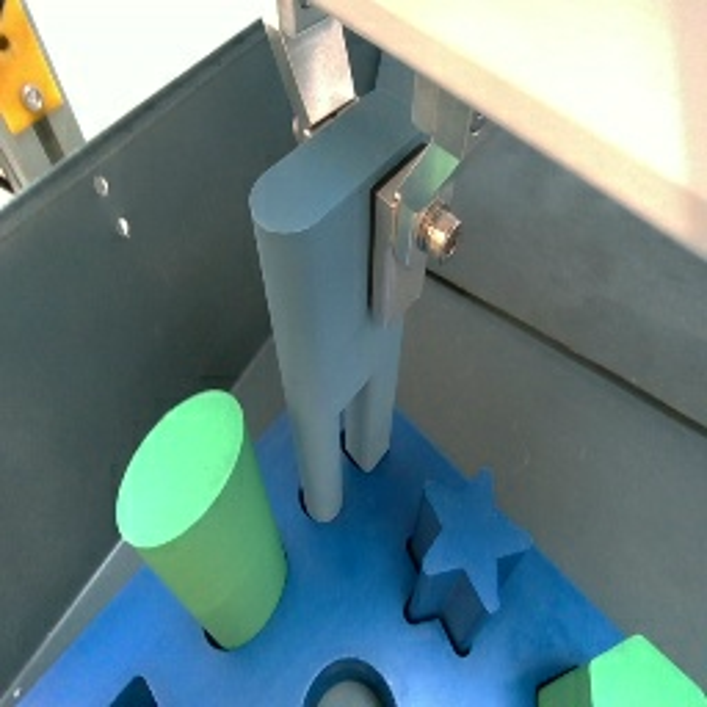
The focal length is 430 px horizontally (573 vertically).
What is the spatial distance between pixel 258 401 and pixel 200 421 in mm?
183

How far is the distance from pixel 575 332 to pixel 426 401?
0.398 ft

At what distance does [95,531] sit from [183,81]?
0.206m

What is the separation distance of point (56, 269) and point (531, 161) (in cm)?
31.8

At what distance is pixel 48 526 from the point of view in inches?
9.20

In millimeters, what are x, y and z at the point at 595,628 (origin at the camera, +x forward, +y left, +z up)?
(196, -115, -95)

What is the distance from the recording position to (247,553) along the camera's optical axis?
154 mm

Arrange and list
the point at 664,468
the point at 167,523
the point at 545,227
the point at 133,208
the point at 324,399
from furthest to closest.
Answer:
the point at 545,227 → the point at 664,468 → the point at 133,208 → the point at 324,399 → the point at 167,523

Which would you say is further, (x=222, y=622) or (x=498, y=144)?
(x=498, y=144)

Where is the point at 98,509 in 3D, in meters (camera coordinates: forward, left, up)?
(0.254, 0.147, -0.070)

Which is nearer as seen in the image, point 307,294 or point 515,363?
point 307,294

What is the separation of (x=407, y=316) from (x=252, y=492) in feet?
0.756

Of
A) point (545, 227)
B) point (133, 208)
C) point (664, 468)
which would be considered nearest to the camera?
point (133, 208)

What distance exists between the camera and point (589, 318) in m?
0.318

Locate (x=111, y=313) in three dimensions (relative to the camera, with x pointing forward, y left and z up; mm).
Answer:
(241, 131, 17)

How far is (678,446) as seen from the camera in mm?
293

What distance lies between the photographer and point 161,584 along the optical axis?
0.686ft

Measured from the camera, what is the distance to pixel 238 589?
0.530 ft

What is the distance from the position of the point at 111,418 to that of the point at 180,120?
5.40 inches

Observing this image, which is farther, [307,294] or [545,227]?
[545,227]

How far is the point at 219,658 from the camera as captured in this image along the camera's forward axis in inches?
7.62

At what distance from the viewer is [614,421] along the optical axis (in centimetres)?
30.3

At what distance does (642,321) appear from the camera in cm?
30.3
